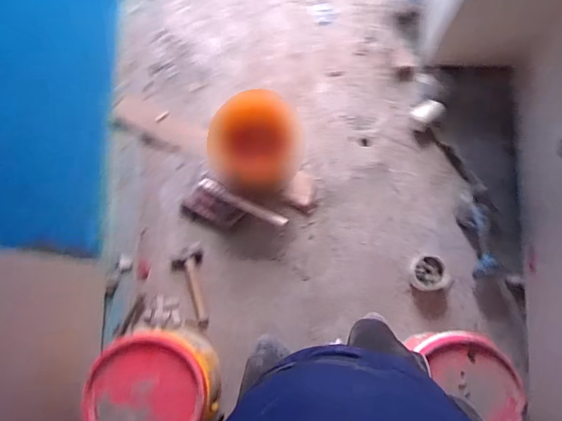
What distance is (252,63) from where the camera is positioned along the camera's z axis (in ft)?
5.699

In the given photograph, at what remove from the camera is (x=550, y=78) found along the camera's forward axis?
1.303 metres

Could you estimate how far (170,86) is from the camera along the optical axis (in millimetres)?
1678

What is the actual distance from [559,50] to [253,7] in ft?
3.505

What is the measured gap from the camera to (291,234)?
155.8 cm

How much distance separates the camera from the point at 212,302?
153.5cm

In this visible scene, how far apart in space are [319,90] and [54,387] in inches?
54.25

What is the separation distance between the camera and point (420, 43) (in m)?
1.645

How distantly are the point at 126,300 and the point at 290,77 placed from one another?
968mm

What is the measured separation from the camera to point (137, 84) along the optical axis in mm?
1638

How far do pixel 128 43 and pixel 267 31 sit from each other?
1.644ft

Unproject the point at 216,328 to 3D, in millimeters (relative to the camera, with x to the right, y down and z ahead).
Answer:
(-212, 392, 1518)

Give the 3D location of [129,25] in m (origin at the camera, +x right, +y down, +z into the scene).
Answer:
(-0.550, -0.671, 1.728)

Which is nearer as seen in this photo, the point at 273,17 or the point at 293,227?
the point at 293,227

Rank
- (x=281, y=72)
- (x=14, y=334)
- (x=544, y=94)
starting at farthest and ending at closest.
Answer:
(x=281, y=72) → (x=14, y=334) → (x=544, y=94)

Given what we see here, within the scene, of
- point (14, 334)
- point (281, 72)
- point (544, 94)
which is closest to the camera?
point (544, 94)

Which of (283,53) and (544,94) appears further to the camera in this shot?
(283,53)

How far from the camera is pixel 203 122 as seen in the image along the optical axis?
1.713m

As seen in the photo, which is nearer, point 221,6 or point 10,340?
point 10,340

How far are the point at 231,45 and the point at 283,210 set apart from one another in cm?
66.1

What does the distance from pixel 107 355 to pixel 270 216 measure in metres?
0.641

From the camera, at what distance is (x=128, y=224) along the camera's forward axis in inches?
62.51

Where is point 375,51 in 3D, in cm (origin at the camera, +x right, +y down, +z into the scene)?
(36.0, -60.2, 174.5)
